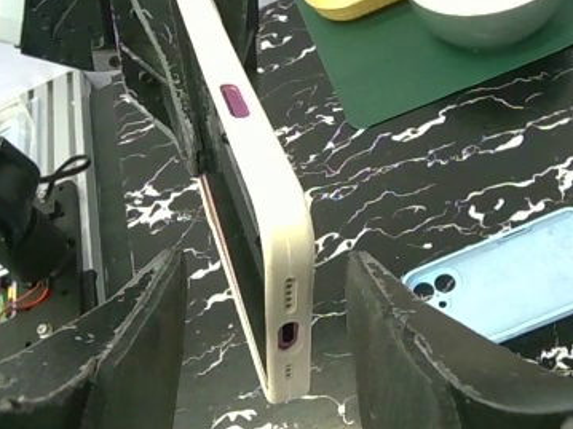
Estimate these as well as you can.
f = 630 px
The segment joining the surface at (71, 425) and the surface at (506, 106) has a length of 56.2cm.
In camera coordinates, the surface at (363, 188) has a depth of 56.6cm.
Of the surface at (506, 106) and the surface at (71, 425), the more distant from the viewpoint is the surface at (506, 106).
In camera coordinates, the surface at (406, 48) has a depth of 64.4cm.
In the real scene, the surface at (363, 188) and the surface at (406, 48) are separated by 17.7cm, point to point.
